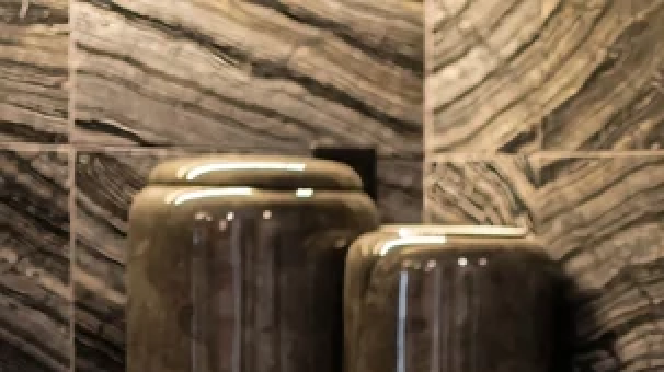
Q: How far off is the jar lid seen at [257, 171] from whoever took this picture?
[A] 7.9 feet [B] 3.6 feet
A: A
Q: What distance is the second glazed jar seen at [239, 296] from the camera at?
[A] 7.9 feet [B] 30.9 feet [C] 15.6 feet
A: A
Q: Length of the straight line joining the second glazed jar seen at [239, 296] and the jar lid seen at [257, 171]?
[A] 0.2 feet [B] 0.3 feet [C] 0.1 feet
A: B
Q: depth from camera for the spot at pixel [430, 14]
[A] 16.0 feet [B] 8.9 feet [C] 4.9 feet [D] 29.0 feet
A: B
